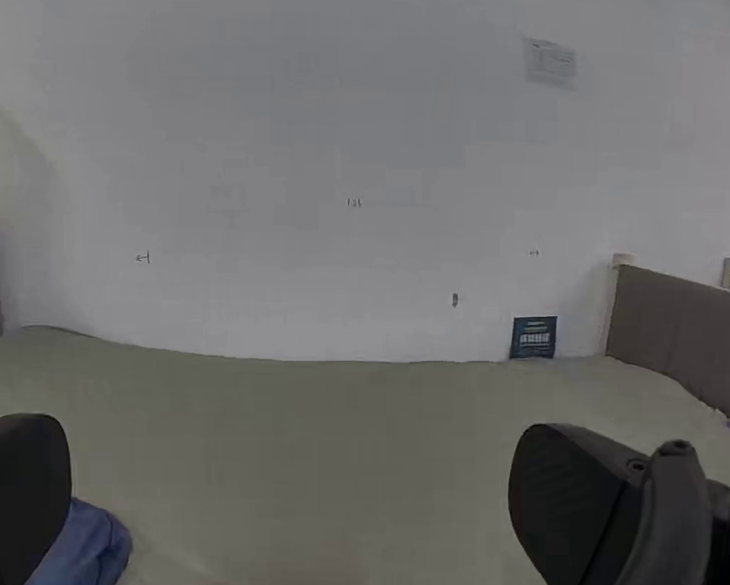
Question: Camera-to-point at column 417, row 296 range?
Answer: about 124.0 cm

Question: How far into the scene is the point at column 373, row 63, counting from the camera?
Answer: about 107.6 cm

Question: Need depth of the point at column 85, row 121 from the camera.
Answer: about 98.5 cm

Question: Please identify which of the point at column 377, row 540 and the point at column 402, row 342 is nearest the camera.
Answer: the point at column 377, row 540

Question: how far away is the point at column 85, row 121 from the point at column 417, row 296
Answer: about 119.4 cm

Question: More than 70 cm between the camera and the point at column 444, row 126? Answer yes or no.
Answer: yes

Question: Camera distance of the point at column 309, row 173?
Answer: about 112.2 cm

